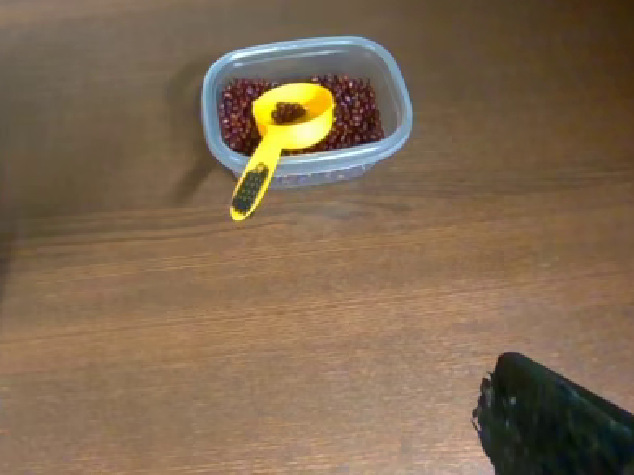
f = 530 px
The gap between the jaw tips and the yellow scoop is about 0.323 m.
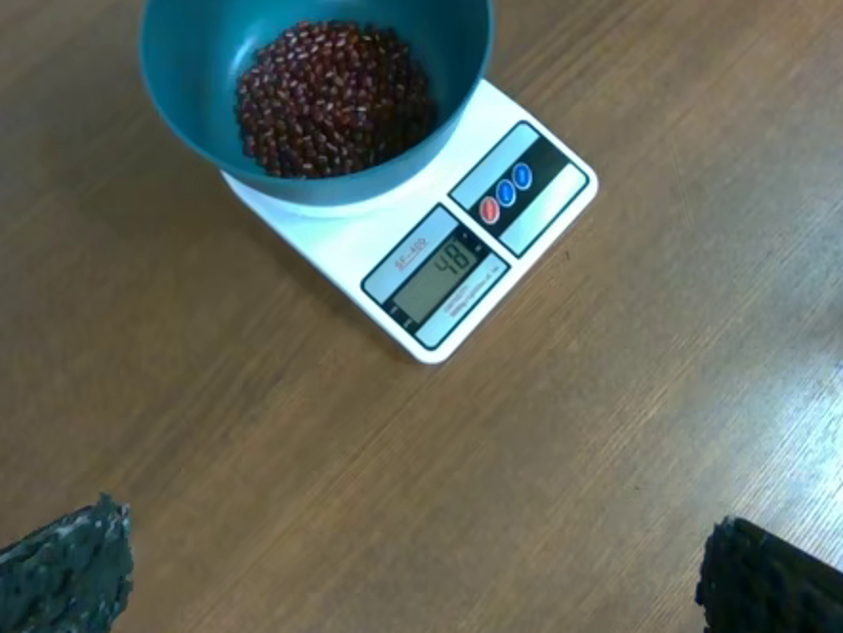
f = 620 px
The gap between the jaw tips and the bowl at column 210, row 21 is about 0.330 m.
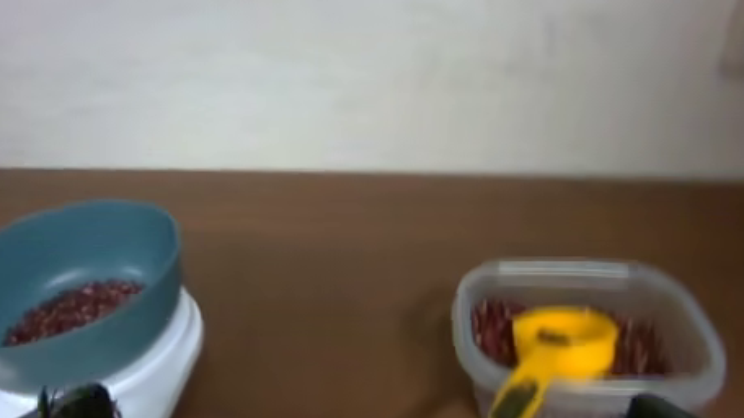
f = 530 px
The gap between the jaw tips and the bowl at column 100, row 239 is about 0.415 m.
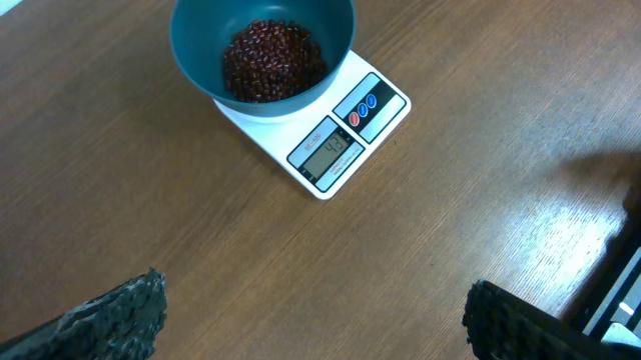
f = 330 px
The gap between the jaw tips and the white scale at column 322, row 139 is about 0.267 m.
